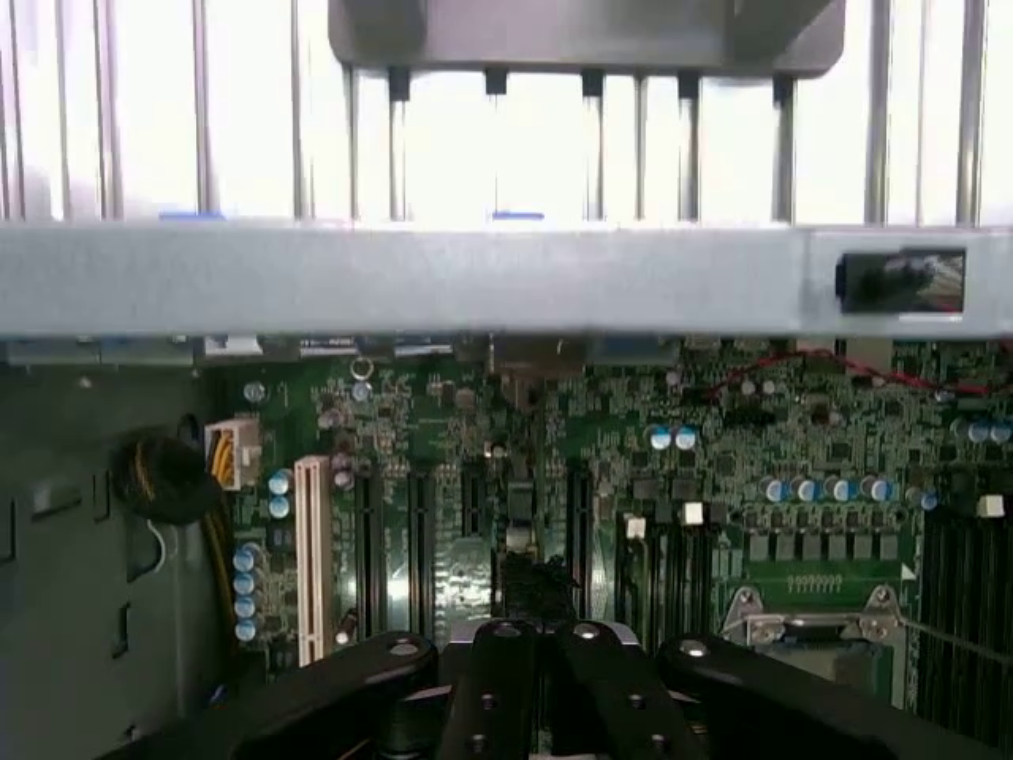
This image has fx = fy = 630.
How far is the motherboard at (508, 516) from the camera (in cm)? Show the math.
Actual size ≈ 27.4 cm
Endpoints: (234, 512), (925, 524)
Size in pixels = √((925 - 234)² + (524 - 512)²) = 691 px
Depth = focal length · actual size / size in pixels = 630 · 27.4 / 691 = 25.0 cm
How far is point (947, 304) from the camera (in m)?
0.093
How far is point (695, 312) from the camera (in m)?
0.091
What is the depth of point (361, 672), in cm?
9.3
